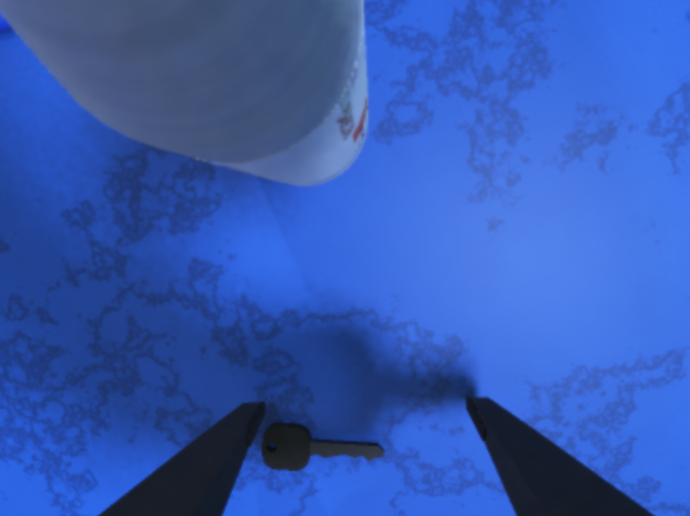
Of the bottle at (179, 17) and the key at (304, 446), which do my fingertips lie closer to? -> the key
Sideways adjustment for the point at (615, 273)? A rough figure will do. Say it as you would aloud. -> right ten centimetres
